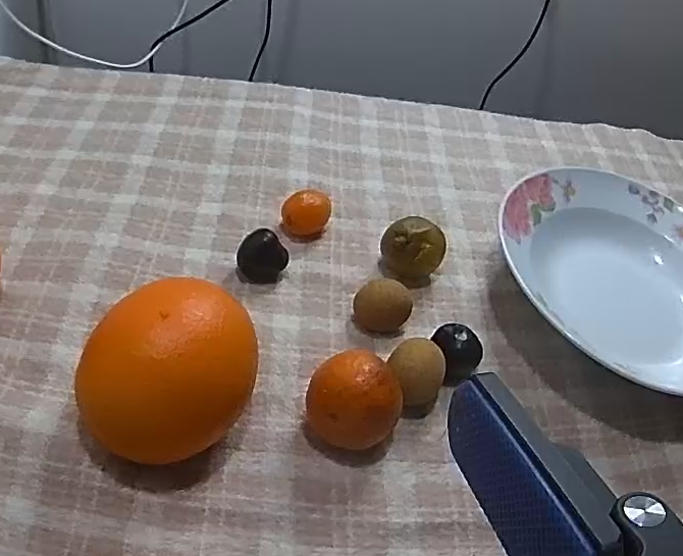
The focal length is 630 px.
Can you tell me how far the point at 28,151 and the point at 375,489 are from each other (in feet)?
0.958

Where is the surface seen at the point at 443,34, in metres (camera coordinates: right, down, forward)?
(0.113, -0.241, 0.600)

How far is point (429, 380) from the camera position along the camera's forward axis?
26.3cm

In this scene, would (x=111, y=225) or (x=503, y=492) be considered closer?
(x=503, y=492)

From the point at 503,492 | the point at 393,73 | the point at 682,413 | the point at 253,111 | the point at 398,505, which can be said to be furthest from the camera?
the point at 393,73

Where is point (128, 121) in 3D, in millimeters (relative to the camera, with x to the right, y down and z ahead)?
(-143, -105, 397)

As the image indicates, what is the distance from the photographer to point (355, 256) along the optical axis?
34.1 centimetres

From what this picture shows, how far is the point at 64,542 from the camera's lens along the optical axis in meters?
0.197

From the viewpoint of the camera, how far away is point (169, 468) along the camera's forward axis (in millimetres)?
231

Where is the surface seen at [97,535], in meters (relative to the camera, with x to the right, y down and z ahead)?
(-0.083, 0.096, 0.203)

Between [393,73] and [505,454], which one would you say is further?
[393,73]

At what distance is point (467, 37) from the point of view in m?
0.603

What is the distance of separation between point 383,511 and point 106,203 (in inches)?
8.85

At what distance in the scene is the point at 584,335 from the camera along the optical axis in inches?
12.43

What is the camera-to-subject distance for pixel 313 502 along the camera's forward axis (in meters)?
0.233

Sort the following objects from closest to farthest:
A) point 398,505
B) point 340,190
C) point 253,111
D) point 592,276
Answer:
point 398,505, point 592,276, point 340,190, point 253,111

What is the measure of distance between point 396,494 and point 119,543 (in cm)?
10.7

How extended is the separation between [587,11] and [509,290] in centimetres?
40.4

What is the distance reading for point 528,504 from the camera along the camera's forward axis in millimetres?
88

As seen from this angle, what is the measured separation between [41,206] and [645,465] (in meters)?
0.348

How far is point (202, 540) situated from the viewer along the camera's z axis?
0.212m

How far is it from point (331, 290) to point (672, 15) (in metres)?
0.543

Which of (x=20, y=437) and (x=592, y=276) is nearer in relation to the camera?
(x=20, y=437)
